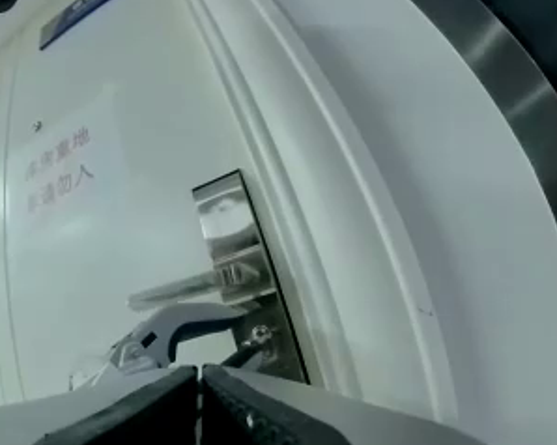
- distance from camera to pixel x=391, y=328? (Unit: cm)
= 25.5
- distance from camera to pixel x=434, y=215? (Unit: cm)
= 29.9
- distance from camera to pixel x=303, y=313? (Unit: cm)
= 29.6
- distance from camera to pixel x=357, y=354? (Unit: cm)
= 26.1
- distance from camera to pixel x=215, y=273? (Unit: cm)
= 32.2
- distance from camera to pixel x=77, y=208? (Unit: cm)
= 37.6
